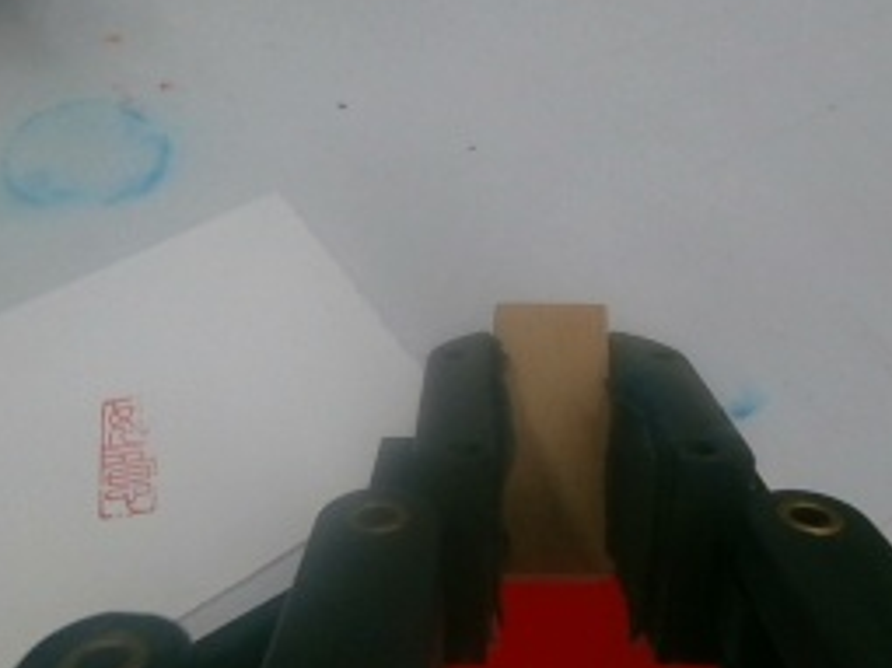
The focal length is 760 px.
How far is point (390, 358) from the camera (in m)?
0.206
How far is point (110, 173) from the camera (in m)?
0.227
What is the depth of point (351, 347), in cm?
20.7
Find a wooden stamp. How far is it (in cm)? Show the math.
Location: (554, 431)
Edges: (550, 307), (560, 580)
Size in the image = sqrt((560 - 550)^2 + (580 - 307)^2) = 273 px
Physical size ≈ 3.6 cm
Distance from the camera = focal length * physical size / size in the image = 760 * 3.6 / 273 = 10.0 cm
